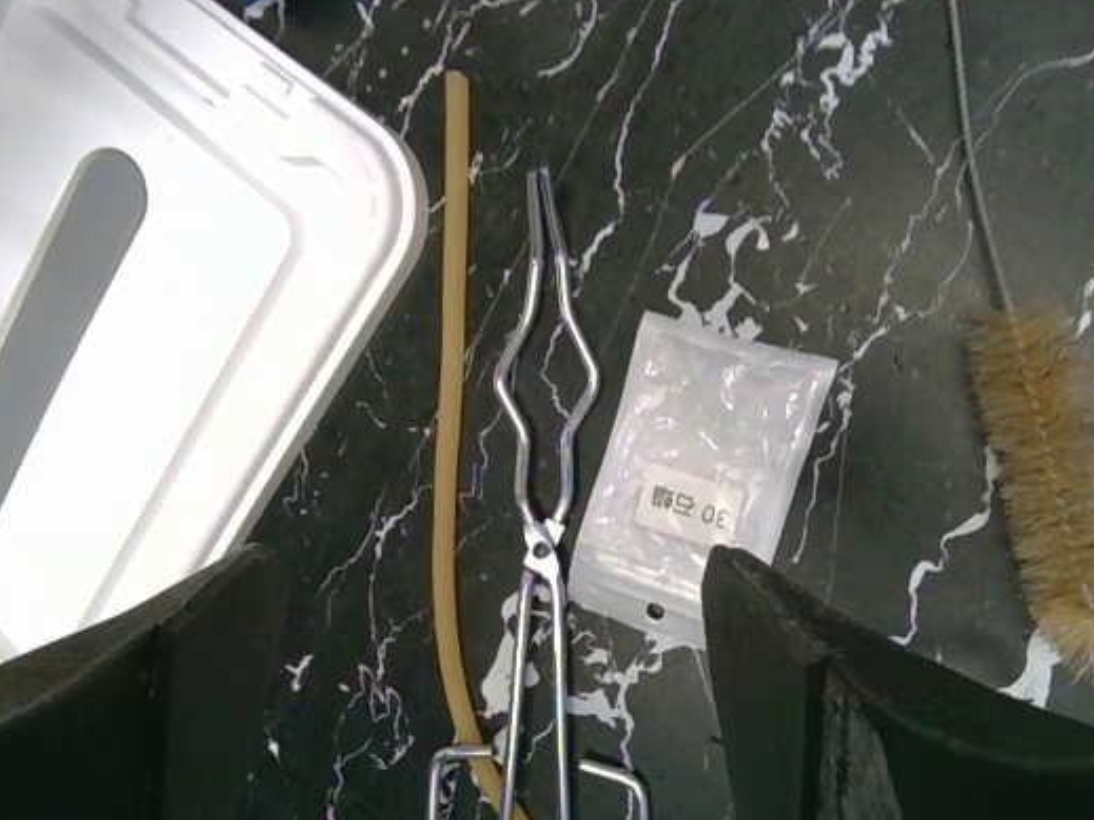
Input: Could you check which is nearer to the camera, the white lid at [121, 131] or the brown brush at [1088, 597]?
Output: brown brush
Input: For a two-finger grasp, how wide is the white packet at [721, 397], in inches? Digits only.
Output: 2.2
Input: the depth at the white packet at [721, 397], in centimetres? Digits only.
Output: 27.4
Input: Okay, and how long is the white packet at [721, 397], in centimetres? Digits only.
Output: 9.4
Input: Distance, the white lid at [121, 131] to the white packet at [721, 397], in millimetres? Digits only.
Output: 234
